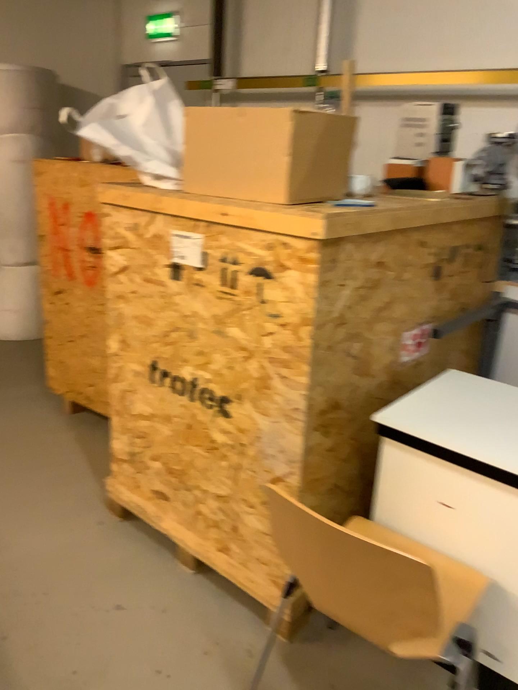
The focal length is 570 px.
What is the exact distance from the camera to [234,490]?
1.90 meters

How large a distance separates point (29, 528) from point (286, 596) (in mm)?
1135

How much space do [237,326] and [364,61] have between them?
2.53 metres

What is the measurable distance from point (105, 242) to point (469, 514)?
4.94 ft

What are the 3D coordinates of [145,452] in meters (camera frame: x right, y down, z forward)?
(-0.43, 0.44, 2.20)

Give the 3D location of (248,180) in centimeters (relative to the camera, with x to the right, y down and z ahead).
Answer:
(-3, -46, 168)

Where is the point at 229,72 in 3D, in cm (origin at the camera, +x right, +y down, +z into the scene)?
(-21, -193, 418)

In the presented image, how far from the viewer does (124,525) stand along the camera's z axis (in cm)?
240

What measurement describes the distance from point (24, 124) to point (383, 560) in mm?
4069

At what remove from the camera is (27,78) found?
13.9ft

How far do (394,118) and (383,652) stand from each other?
287cm

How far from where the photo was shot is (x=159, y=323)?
1.98 m

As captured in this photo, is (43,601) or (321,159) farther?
(43,601)

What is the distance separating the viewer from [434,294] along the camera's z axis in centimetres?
226

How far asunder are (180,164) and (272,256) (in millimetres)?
486

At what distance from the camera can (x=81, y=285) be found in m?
2.93

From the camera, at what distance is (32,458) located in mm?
2844

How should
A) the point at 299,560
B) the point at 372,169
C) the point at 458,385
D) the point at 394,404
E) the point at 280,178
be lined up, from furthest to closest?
the point at 372,169 > the point at 458,385 > the point at 394,404 > the point at 280,178 > the point at 299,560

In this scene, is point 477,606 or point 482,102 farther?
point 482,102

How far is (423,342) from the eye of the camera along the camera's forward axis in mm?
2297

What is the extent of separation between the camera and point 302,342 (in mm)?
1601

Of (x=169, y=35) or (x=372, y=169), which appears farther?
(x=169, y=35)

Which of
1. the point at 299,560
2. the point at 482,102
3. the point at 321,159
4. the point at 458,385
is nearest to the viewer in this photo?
the point at 299,560
